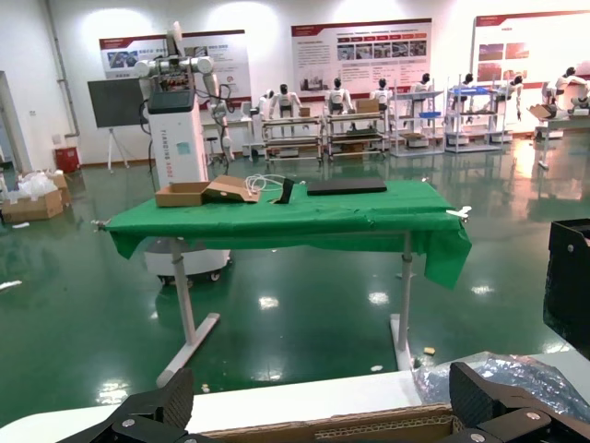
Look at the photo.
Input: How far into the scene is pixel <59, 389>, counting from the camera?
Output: 156 cm
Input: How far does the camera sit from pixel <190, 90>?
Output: 237 cm
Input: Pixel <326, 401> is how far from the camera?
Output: 46 cm
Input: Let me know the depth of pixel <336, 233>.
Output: 116 cm
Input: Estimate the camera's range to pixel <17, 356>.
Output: 181 cm
